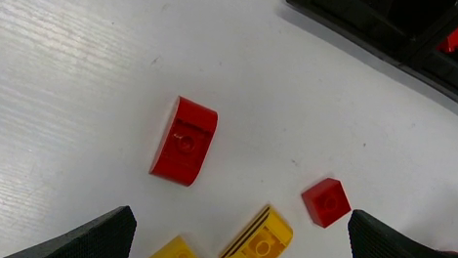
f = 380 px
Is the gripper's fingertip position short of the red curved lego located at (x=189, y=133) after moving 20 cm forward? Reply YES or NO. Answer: NO
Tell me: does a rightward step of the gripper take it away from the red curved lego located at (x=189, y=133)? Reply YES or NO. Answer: YES
